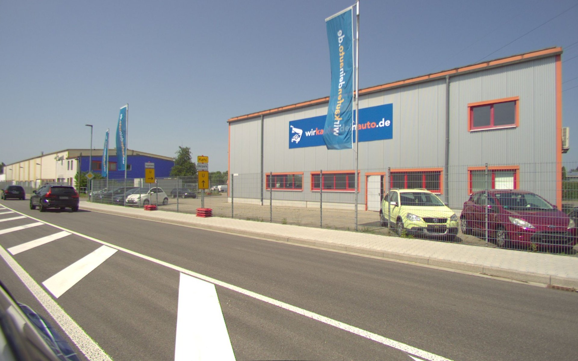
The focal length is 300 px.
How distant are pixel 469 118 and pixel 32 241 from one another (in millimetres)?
18131

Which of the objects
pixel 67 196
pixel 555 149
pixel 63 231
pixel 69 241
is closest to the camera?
pixel 69 241

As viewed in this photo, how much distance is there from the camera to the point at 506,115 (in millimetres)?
25160

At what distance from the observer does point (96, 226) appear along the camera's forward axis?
11794 mm

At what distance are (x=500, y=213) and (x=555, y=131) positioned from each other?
8.30 metres

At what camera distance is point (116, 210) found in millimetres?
20183

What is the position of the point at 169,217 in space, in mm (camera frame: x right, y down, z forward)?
(-5828, 1864, 15140)

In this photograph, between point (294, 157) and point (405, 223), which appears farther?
point (294, 157)

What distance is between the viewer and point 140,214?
55.8 ft

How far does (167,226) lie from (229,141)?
52.4 ft

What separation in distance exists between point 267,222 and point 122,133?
678 inches

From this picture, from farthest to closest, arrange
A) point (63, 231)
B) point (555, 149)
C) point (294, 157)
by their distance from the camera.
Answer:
point (294, 157) > point (555, 149) > point (63, 231)

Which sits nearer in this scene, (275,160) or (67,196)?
(67,196)

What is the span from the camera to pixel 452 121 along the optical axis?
51.1ft

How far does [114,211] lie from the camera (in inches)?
773

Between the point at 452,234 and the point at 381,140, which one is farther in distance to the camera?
the point at 381,140

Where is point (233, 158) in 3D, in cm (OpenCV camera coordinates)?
(-465, -186, 2730)

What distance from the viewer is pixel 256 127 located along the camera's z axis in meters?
25.3

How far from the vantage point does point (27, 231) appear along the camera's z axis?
10.1m

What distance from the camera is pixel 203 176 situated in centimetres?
1497

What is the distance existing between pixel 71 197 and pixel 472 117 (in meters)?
22.4

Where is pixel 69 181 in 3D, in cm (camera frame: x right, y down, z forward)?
(-3940, 37, 5512)

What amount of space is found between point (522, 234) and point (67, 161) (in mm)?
68043
